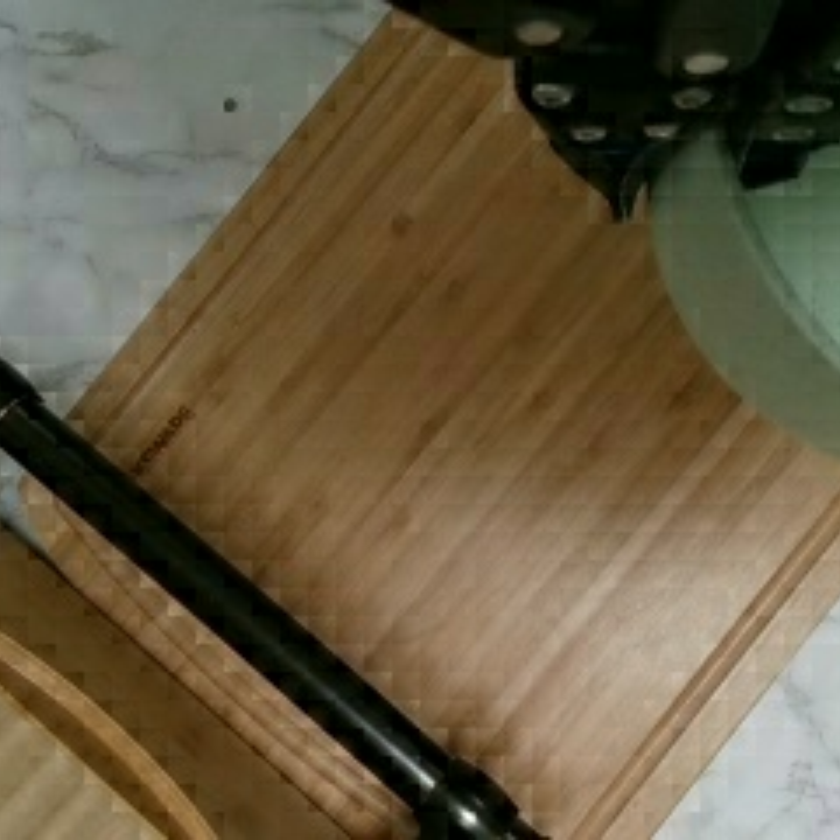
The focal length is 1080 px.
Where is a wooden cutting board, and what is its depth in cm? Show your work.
Location: (446, 435)
Endpoints: (241, 205), (780, 669)
Size in the image = sqrt((780 - 241)^2 + (669 - 205)^2) = 711 px
True size: about 30.2 cm
Depth = focal length * true size / size in the image = 1080 * 30.2 / 711 = 45.9 cm
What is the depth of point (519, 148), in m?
0.47
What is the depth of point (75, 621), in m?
0.42
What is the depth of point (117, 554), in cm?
45.3
